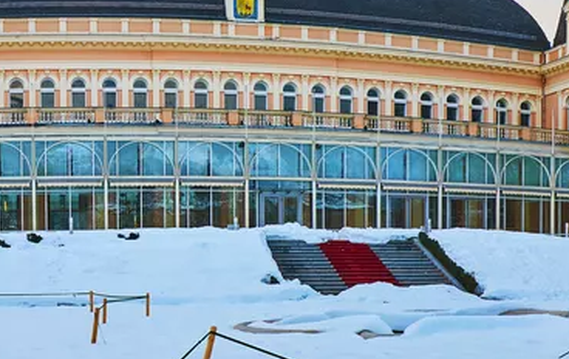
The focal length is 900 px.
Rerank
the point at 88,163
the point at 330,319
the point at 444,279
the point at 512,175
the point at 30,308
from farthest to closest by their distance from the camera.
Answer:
the point at 512,175, the point at 88,163, the point at 444,279, the point at 30,308, the point at 330,319

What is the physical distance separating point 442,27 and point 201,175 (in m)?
17.5

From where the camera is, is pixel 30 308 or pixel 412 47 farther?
pixel 412 47

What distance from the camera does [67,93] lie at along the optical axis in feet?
142

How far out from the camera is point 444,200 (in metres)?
44.3

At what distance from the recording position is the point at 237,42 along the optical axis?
43.8 meters

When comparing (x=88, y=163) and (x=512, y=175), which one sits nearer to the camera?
(x=88, y=163)

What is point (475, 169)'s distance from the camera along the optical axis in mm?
44734

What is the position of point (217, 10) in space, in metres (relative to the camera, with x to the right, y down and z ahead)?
(-3.39, -8.56, 45.10)

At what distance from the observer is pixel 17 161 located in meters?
38.2

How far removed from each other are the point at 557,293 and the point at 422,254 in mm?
5756

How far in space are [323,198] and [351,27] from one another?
10.6m

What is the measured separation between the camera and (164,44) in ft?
142

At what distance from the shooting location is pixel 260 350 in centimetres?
1370

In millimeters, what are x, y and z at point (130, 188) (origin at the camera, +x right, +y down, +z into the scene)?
(-6730, 384, 39150)

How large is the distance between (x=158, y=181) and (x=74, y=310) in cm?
1641

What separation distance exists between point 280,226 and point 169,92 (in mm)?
11203

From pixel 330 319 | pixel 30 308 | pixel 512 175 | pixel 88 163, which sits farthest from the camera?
pixel 512 175

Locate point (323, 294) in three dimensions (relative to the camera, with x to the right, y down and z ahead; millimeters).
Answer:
(1239, 3681, 29422)

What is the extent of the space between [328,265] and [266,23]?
640 inches

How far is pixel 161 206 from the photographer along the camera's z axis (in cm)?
3954

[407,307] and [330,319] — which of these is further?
[407,307]

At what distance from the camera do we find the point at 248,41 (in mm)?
43878
